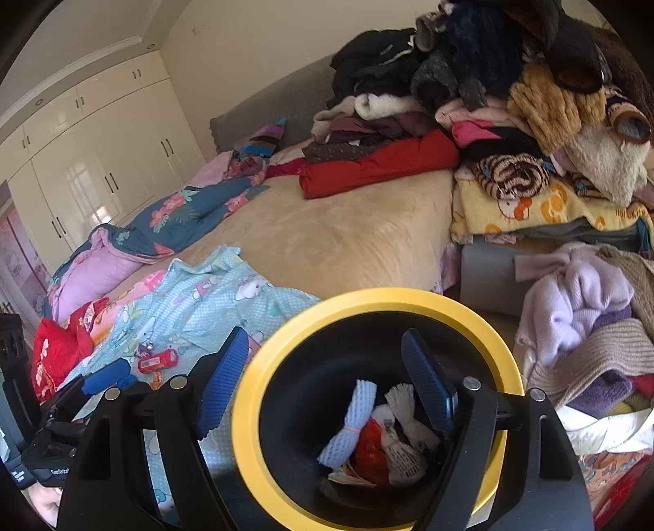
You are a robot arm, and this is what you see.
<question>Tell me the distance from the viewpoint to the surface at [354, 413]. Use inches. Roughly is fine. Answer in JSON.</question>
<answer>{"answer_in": 13}</answer>
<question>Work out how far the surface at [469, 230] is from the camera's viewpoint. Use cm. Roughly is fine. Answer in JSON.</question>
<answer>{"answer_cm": 60}</answer>
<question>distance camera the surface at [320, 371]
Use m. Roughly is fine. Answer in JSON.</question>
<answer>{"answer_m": 0.31}</answer>
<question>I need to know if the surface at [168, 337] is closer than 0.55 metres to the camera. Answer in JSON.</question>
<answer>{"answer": true}</answer>
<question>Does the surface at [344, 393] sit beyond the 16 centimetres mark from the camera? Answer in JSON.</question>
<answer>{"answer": true}</answer>
